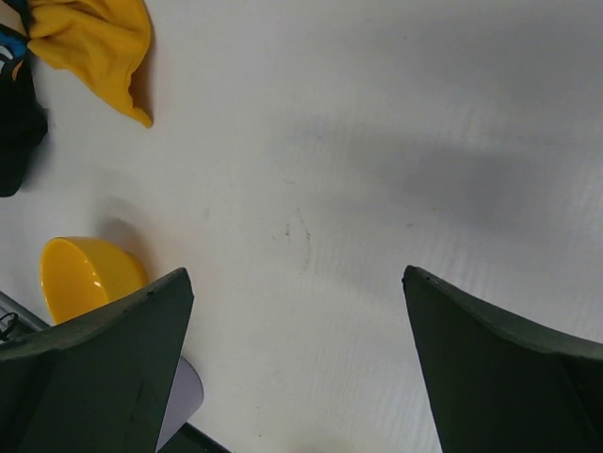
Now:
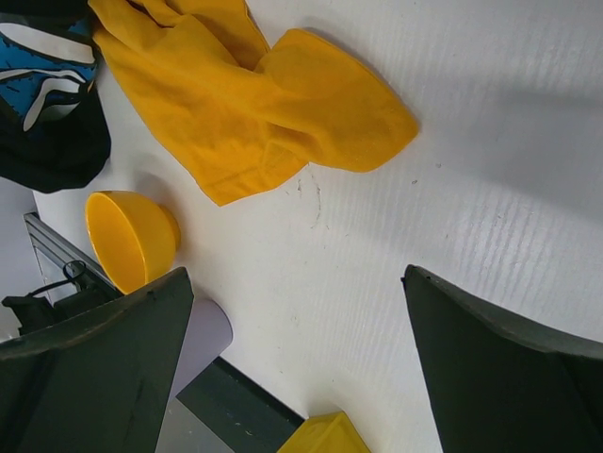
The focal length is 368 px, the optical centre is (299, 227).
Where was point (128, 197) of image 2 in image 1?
[91, 241]
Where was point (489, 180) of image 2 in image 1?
[484, 223]
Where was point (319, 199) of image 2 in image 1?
[309, 244]
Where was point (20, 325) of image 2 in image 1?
out of view
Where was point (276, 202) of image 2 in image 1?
[261, 248]
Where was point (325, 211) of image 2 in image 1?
[315, 257]
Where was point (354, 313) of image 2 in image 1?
[345, 364]
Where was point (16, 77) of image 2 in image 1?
out of view
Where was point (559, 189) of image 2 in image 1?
[550, 230]
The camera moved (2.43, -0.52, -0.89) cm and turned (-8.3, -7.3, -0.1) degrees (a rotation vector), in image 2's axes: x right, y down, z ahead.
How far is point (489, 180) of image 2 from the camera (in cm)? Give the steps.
In image 1: (484, 223)
Lens distortion: small
With the camera's turn undone = (484, 223) rotated by (8.3, 7.3, 0.1) degrees = (550, 167)
Shift in x = 550 − 489 = 61 px
Pixels from centre = 550 − 299 = 251 px
Depth = (focal length × move right − pixels from centre × move ahead) / shift = (368 × 2.43 − 251 × (-0.89)) / 61 = (894.24 − (-223.39)) / 61 = 1117.63 / 61 = 18.3 cm
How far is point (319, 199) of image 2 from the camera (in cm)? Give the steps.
In image 1: (309, 244)
Lens distortion: small
With the camera's turn undone = (309, 244) rotated by (8.3, 7.3, 0.1) degrees = (357, 190)
Shift in x = 357 − 319 = 38 px
Pixels from centre = 357 − 299 = 58 px
Depth = (focal length × move right − pixels from centre × move ahead) / shift = (368 × 2.43 − 58 × (-0.89)) / 38 = (894.24 − (-51.62)) / 38 = 945.86 / 38 = 24.9 cm
